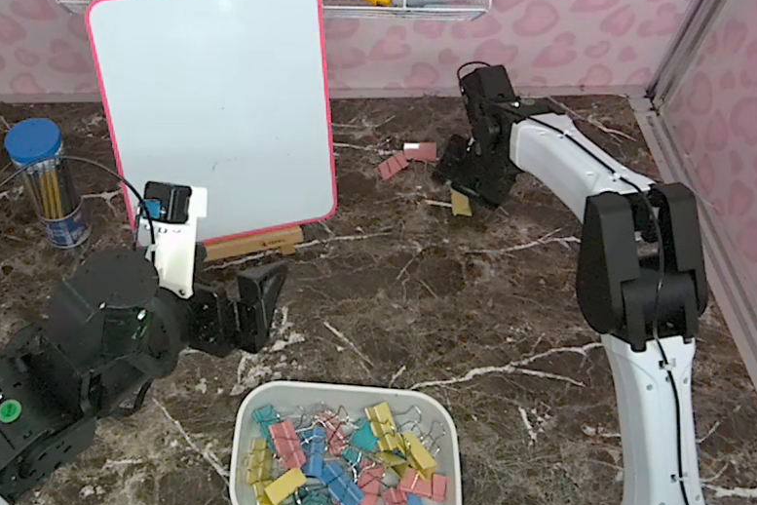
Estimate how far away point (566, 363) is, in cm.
92.7
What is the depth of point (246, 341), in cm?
61.0
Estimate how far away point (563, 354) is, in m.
0.94
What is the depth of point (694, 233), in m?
0.64
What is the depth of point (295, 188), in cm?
99.5
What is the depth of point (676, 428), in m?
0.64
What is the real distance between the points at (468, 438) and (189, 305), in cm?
45.9
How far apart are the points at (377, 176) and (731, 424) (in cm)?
54.5
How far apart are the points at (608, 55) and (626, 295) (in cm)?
70.4
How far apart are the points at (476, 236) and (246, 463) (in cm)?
46.0
